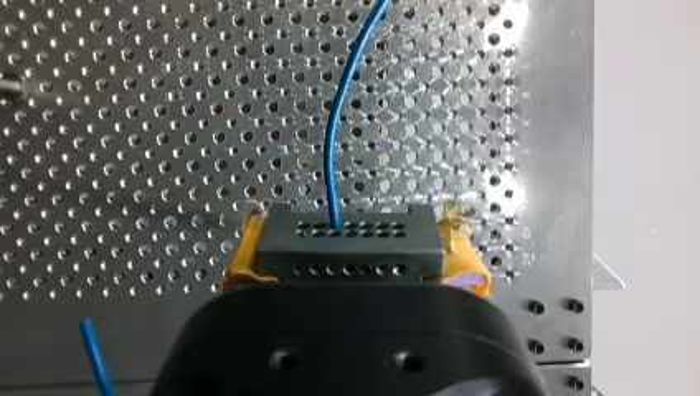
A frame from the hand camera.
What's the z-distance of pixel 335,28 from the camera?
35 cm
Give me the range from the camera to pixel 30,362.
37 cm
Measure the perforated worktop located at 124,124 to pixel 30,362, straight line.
19 cm
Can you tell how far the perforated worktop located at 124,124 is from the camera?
36 cm
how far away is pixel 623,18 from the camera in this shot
36 cm
